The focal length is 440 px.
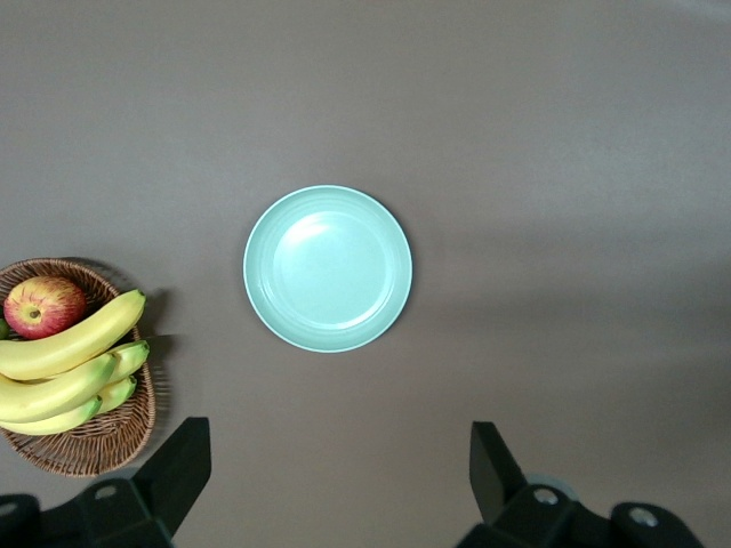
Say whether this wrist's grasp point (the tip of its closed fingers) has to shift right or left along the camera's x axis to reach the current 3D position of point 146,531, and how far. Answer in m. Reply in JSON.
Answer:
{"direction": "left", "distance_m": 0.032}

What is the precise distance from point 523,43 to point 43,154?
58.3 centimetres

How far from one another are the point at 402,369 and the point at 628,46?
0.465 m

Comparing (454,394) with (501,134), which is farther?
(454,394)

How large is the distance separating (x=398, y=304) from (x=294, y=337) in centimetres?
13.3

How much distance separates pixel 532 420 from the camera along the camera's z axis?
57.3 centimetres

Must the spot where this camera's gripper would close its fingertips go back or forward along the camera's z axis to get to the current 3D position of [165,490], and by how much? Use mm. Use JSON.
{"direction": "back", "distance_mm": 47}

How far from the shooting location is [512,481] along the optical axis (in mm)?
114

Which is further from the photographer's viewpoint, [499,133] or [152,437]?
[152,437]

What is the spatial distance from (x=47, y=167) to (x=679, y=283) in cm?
78.8

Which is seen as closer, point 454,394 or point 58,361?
point 58,361

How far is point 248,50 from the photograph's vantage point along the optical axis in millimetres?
510

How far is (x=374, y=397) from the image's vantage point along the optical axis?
0.570 m

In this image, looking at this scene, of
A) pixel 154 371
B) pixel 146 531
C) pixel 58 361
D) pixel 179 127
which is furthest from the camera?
pixel 154 371

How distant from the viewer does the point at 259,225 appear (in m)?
0.515

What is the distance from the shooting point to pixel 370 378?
567mm

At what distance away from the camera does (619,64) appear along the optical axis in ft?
1.668

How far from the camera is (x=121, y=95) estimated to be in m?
0.518

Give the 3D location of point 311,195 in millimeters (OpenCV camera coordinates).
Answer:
(-68, -97, 518)

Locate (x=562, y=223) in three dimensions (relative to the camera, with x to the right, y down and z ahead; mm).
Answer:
(235, -68, 535)

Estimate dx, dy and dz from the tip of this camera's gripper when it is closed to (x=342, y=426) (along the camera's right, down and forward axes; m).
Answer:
(-0.025, 0.130, 0.412)

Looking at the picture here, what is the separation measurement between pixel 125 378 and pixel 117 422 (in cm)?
9.8

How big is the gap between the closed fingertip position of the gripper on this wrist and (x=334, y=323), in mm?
387

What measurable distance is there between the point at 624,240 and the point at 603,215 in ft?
0.135

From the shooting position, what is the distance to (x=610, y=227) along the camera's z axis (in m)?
0.536

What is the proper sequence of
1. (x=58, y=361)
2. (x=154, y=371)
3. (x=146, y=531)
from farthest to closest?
(x=154, y=371) > (x=58, y=361) > (x=146, y=531)

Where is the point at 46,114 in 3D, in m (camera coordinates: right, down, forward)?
(-0.384, -0.195, 0.521)
